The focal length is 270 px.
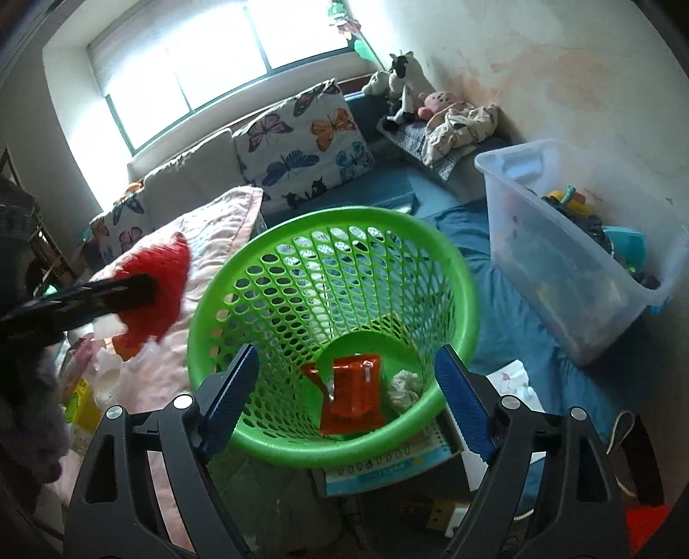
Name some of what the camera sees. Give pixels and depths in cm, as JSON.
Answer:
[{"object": "orange-red snack wrapper", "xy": [353, 391], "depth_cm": 30.5}, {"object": "crumpled white paper wad", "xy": [405, 387], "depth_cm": 33.8}, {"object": "pink bedspread", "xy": [207, 241], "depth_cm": 40.4}, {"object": "basket", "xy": [267, 447], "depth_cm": 14.5}]

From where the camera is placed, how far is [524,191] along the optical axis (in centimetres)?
33.3

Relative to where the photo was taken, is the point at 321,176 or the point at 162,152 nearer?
the point at 321,176

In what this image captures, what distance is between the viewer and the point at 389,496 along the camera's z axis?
0.302 m

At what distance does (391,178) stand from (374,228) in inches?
32.77

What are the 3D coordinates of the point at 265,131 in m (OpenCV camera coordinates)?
(-0.359, -0.645, 1.012)

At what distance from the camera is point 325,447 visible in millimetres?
142

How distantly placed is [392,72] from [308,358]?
120.8 centimetres

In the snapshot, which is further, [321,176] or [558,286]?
[321,176]

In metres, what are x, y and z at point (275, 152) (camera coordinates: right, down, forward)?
(-0.310, -0.551, 1.047)

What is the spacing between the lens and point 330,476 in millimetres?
312

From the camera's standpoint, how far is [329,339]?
0.448 meters

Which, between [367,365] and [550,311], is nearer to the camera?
[367,365]

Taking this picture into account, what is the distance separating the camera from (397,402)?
323mm

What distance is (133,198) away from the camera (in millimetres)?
1040

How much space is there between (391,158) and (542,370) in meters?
1.127

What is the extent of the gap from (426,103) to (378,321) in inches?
35.72

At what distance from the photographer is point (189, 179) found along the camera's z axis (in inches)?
41.17
